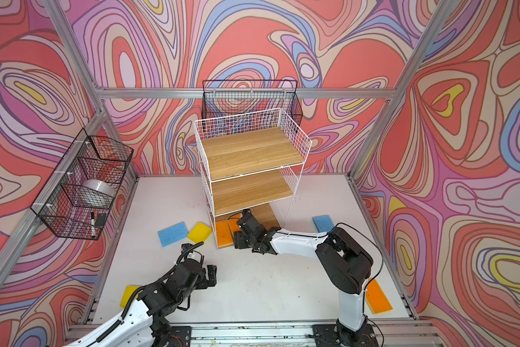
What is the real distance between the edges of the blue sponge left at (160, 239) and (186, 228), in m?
0.116
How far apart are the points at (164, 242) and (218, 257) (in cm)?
24.2
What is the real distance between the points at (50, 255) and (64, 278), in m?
0.102
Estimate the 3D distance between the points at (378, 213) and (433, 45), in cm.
66.1
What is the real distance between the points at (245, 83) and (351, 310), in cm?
86.9
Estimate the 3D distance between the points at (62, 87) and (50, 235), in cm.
48.6
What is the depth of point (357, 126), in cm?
107.8
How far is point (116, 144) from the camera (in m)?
0.851
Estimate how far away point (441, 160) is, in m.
0.742
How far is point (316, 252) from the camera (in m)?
0.527
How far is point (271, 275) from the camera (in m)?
0.884
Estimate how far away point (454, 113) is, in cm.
70.2
